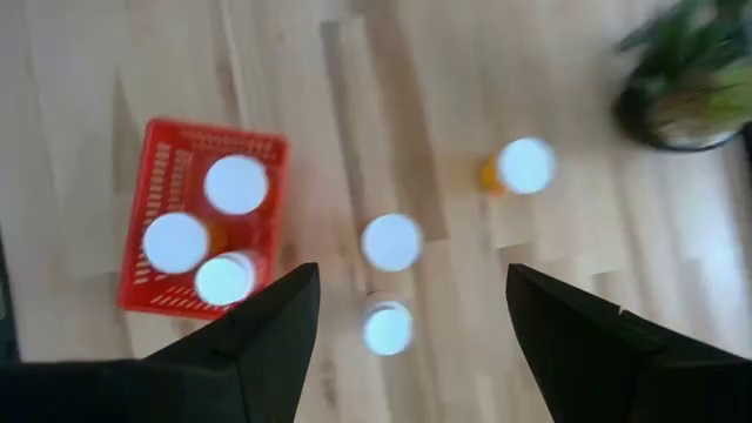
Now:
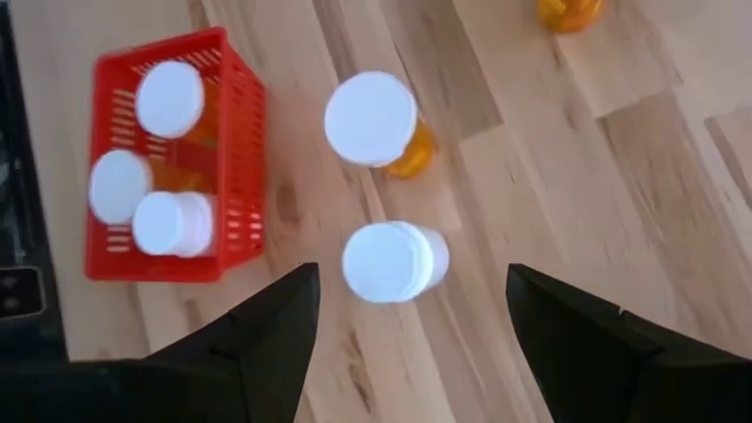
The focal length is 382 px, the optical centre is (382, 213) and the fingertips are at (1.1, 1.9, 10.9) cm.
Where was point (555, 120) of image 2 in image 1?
[475, 245]
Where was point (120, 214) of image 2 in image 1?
[178, 267]
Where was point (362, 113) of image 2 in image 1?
[391, 240]
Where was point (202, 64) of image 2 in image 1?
[260, 157]
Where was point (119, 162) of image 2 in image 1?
[179, 224]
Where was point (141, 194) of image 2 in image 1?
[202, 255]
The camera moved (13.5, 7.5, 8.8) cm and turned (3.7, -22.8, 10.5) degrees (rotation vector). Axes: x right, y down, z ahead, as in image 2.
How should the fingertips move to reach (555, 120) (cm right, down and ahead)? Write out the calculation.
In image 1: (475, 245)
Lens distortion: small
With the camera's turn undone = (475, 245) rotated by (-3.7, 22.8, -10.5) degrees = (673, 242)
Parallax in y = 242 - 120 = 122 px
Pixels from centre = 242 - 213 = 29 px
Depth = (focal length * move down - pixels from centre * move ahead) / parallax = (382 * 7.5 - 29 * 8.8) / 122 = (2865 - 255.2) / 122 = 2609.8 / 122 = 21.4 cm
Right of the camera = (x - centre x) * depth / focal length = (555 - 382) * 21.4 / 382 = 9.7 cm
Down from the camera = (y - centre y) * depth / focal length = (120 - 213) * 21.4 / 382 = -5.2 cm
Offset = (right, down, depth) - fingertips = (9.7, -5.2, 21.4) - (1.1, 1.9, 10.9) = (8.6, -7.1, 10.5) cm
Between the fingers? no
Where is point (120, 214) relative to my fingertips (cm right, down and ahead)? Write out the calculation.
In image 1: (178, 267)
Lens distortion: small
With the camera's turn undone = (178, 267) rotated by (-3.7, 22.8, -10.5) degrees = (358, 305)
Parallax in x = 358 - 120 = 238 px
Pixels from centre = 358 - 382 = -24 px
Depth = (focal length * move right - pixels from centre * move ahead) / parallax = (382 * 13.5 - (-24) * 8.8) / 238 = (5157 - (-211.2)) / 238 = 5368.2 / 238 = 22.6 cm
Right of the camera ~ -15.7 cm
Down from the camera ~ 0.1 cm
Offset = (right, down, depth) - fingertips = (-15.7, 0.1, 22.6) - (1.1, 1.9, 10.9) = (-16.8, -1.8, 11.7) cm
Between the fingers? no
